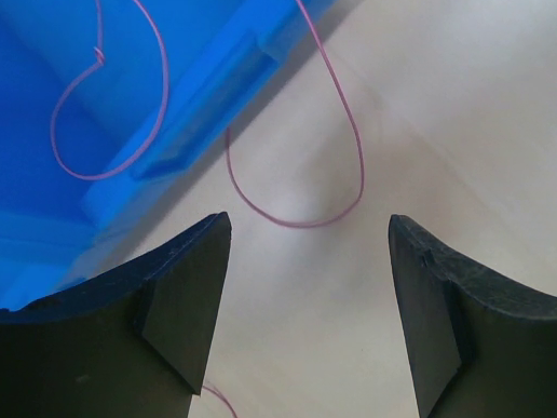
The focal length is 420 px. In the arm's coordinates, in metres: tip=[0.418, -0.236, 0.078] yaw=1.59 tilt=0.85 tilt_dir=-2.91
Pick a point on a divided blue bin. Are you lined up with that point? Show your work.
Divided blue bin: pixel (49, 229)
Going straight down, the gripper lands at: (340, 201)
Gap right in the image: about -0.096 m
Gap up in the image: about -0.003 m
Image right, in the arm's axes = (cos(yaw), sin(yaw)) = (cos(1.59), sin(1.59)) = (-0.019, 1.000)
Image up, in the arm's axes = (-sin(yaw), cos(yaw)) = (-1.000, -0.019)
Move = gap right * image right + gap up * image up = -0.096 * (-0.019, 1.000) + (-0.003) * (-1.000, -0.019) = (0.005, -0.096) m
Target = tip + move = (0.418, -0.236) + (0.005, -0.096) = (0.423, -0.332) m
Distance to move = sqrt(0.005^2 + (-0.096)^2) = 0.096 m
Lined up (within 0.02 m)? 0.096 >= 0.02, so no
